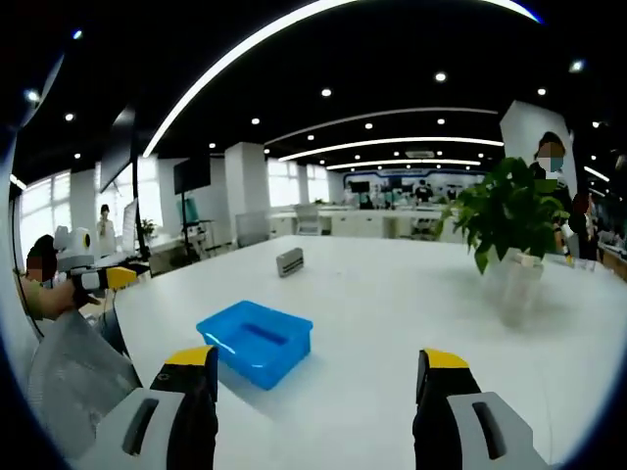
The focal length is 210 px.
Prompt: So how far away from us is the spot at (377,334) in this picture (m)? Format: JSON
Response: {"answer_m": 0.33}

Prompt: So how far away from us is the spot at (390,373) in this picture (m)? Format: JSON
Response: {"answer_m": 0.24}

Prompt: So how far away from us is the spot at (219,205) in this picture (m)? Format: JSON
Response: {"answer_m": 4.41}

